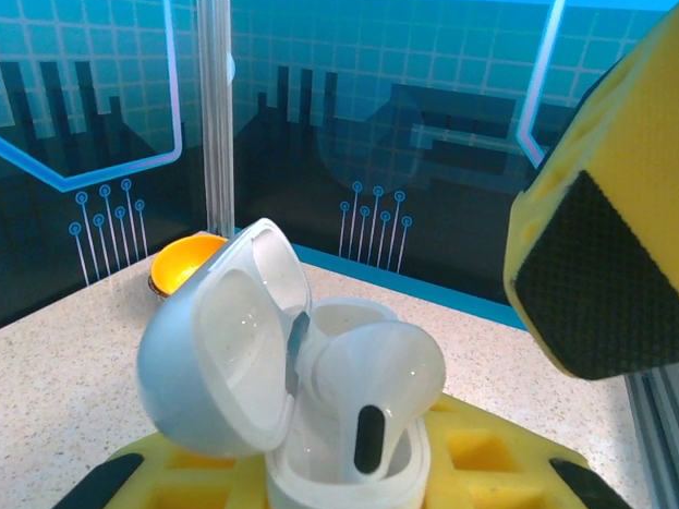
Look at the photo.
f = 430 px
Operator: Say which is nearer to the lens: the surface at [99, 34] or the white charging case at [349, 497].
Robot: the white charging case at [349, 497]
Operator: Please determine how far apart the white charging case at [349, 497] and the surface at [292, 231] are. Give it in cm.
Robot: approximately 75.2 cm
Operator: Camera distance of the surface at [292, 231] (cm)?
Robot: approximately 79.2 cm
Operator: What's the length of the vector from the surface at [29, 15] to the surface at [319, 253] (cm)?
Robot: approximately 50.8 cm
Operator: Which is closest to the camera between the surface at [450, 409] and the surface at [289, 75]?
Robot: the surface at [450, 409]
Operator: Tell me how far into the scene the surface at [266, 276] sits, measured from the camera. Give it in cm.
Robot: approximately 7.9 cm
